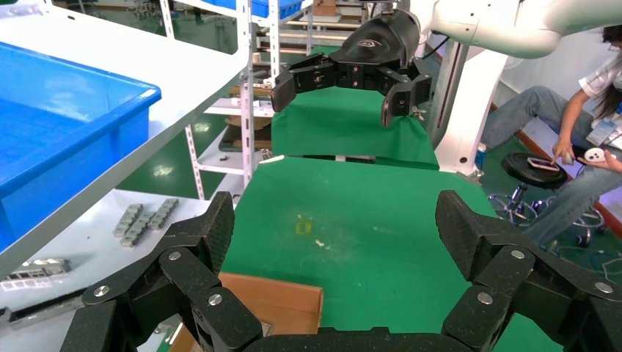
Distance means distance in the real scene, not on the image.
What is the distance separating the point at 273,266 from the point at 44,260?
51.7 centimetres

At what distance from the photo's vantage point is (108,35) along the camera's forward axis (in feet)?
2.063

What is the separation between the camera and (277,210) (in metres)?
0.715

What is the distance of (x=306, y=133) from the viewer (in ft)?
4.547

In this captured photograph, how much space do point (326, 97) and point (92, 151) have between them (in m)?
1.172

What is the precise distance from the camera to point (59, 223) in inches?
10.68

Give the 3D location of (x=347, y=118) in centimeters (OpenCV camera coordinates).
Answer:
(14.8, -25.8, 133.9)

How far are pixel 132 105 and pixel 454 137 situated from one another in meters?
1.876

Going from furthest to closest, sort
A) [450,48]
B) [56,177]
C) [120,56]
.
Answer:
[450,48], [120,56], [56,177]

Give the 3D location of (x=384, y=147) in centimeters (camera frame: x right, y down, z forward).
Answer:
(31.8, -14.4, 139.5)

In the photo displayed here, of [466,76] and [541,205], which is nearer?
[466,76]

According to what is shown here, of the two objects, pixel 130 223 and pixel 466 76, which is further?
pixel 466 76

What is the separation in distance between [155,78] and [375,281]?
531 millimetres

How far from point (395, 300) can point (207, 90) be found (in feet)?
1.579

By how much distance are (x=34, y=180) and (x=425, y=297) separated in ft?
1.780

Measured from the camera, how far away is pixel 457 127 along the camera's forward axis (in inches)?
73.09

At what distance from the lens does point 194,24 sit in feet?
16.599

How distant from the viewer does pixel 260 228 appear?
663 millimetres

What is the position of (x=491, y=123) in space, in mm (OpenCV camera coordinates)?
(1154, -364, 2043)

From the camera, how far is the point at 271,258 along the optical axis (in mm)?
597

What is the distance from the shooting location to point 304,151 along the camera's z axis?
4.695ft

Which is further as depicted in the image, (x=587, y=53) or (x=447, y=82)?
(x=587, y=53)

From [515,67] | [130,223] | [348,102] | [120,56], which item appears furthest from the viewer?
[515,67]
